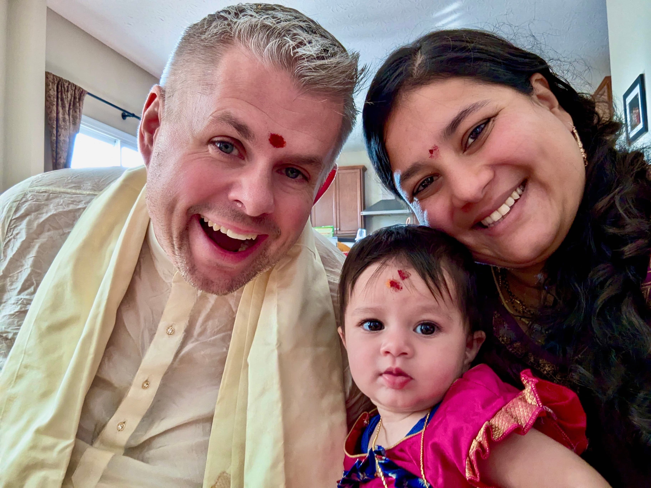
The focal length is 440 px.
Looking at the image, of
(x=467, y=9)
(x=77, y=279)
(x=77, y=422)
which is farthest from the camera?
(x=467, y=9)

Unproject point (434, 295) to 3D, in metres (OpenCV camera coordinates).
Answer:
(0.26, 0.12, 1.04)

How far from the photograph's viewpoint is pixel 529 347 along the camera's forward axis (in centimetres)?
115

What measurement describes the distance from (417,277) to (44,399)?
98 centimetres

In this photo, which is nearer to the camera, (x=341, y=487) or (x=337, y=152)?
(x=341, y=487)

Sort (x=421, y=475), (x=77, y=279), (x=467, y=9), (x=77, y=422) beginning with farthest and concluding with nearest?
(x=467, y=9) → (x=77, y=279) → (x=77, y=422) → (x=421, y=475)

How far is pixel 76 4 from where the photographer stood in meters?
4.49

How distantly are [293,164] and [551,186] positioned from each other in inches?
25.3

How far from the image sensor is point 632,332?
90cm

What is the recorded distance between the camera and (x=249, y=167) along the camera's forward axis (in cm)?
113

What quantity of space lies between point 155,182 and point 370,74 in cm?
75

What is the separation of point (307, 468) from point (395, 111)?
922 mm

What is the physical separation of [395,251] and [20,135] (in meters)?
4.43

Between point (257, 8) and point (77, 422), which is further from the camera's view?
point (257, 8)

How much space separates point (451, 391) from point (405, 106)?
702 millimetres

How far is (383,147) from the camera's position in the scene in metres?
1.24

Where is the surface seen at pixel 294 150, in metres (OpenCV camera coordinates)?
(-0.08, -0.25, 1.15)

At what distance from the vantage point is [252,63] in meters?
1.13

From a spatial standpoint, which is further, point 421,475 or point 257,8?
point 257,8

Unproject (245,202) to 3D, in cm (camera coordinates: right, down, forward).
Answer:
(-20, -10, 109)

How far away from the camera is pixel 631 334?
0.91m

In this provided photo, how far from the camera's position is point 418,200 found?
1.19m

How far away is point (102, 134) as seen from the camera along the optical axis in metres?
5.42
